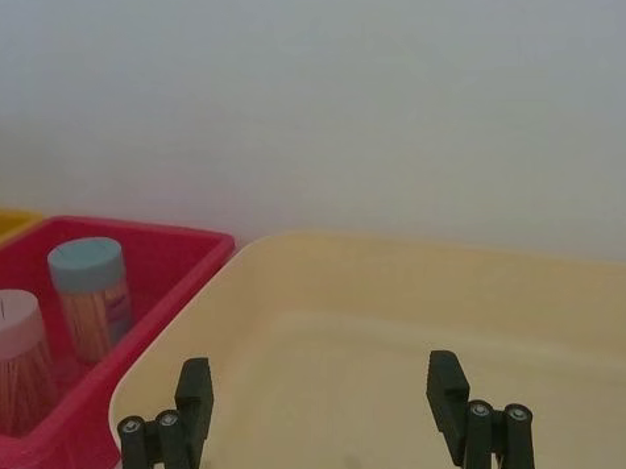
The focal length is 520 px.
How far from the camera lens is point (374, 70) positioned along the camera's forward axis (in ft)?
1.19

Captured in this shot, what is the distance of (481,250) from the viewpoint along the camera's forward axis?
364mm

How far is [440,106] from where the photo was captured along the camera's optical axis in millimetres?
359

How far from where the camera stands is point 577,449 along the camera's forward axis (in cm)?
28.9

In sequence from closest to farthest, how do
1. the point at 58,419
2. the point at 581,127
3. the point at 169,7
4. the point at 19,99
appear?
the point at 58,419 → the point at 581,127 → the point at 169,7 → the point at 19,99

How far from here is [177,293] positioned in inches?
12.23

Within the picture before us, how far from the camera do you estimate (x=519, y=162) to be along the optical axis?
0.36 metres

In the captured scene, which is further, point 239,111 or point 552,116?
point 239,111

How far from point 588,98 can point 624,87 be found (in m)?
0.02

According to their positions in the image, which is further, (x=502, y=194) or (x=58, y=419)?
(x=502, y=194)

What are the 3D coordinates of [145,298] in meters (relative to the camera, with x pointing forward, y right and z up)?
(0.438, -0.144, -0.055)

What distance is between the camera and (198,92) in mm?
406

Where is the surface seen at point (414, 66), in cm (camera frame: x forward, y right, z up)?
(35.4, 6.8, 11.3)

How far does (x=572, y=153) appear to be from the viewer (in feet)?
1.14

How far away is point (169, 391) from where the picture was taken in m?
0.26

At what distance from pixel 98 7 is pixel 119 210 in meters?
0.17

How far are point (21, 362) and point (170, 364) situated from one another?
9.6 centimetres

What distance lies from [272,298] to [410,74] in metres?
0.19

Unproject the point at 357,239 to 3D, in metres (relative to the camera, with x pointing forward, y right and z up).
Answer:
(0.383, 0.033, -0.004)

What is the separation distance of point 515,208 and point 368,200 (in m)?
0.10

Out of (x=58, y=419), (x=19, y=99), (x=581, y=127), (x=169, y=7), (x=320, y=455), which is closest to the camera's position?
(x=58, y=419)

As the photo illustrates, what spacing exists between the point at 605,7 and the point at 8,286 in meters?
0.46

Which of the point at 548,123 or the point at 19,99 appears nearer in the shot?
the point at 548,123
